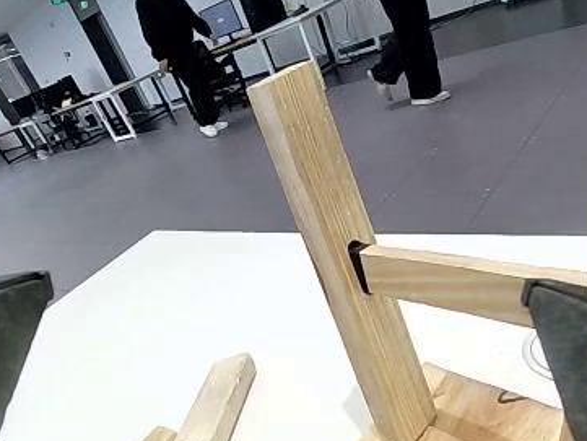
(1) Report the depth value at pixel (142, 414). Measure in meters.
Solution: 0.425 m
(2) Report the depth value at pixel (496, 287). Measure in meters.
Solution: 0.192 m
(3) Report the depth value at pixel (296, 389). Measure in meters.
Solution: 0.380 m
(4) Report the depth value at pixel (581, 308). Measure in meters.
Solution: 0.076 m
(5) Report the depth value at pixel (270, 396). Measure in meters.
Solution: 0.383 m
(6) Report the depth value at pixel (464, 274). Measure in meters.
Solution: 0.202 m
